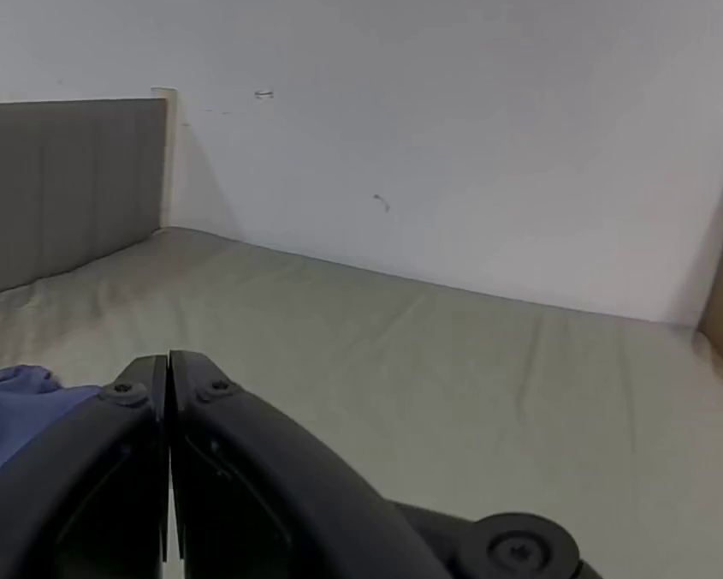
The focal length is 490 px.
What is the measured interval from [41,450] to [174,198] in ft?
4.460

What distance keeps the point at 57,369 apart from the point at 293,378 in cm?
35.0

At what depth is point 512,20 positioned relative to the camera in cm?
100.4

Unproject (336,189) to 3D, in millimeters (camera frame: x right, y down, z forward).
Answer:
(-60, -248, 1218)

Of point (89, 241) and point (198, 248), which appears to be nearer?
point (89, 241)

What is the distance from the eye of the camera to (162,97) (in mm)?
1166

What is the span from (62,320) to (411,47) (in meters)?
0.955

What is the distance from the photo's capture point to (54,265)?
34.21 inches

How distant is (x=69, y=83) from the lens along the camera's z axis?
1232 millimetres

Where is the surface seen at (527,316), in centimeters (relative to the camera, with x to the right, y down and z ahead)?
(38.3, 7.7, 112.0)

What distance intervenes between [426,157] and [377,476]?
783 millimetres

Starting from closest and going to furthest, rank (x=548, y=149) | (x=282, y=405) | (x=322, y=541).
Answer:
(x=322, y=541), (x=282, y=405), (x=548, y=149)

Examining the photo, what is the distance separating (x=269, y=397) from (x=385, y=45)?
83.6 cm

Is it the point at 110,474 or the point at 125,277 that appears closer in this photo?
the point at 110,474

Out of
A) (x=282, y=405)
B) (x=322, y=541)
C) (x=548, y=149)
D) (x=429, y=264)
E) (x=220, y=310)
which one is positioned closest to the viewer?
(x=322, y=541)

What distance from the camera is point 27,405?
48.4 cm

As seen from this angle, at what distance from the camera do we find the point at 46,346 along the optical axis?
0.643m

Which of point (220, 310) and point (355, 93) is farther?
point (355, 93)

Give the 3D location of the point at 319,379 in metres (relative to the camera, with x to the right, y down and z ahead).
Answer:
(-0.059, 0.140, 0.764)

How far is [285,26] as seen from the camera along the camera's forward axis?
1084 mm

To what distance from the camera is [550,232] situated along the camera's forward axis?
45.96 inches

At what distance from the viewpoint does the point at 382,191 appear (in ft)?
3.942

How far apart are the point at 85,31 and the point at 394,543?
62.88 inches
